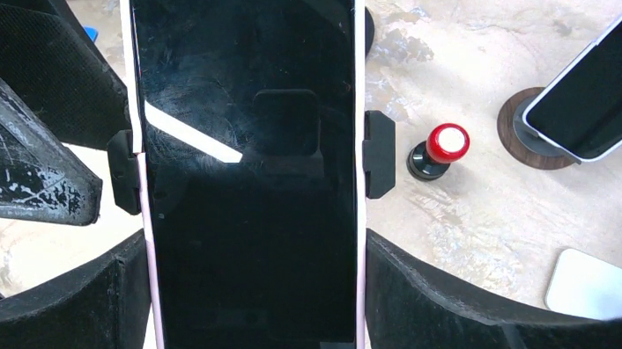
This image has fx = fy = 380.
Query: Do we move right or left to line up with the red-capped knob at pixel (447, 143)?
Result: right
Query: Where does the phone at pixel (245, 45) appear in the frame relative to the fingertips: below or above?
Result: above
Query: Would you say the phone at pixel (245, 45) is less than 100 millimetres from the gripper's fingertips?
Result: yes
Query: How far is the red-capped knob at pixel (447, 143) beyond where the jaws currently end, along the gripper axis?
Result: ~17 centimetres
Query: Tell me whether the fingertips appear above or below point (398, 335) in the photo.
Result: above
